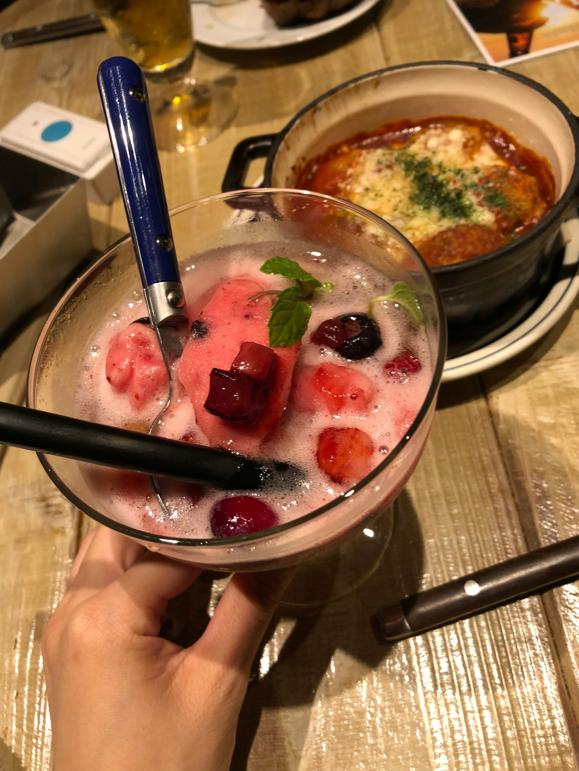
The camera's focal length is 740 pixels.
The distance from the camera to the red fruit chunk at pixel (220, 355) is 223 mm.
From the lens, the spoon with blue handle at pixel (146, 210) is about 224 mm away.
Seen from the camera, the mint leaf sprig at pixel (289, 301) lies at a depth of 223 mm.
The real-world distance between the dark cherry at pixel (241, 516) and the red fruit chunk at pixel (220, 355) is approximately 51 mm.
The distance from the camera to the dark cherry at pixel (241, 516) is 202 mm.
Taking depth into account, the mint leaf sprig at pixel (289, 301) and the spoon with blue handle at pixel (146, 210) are 52 mm apart.
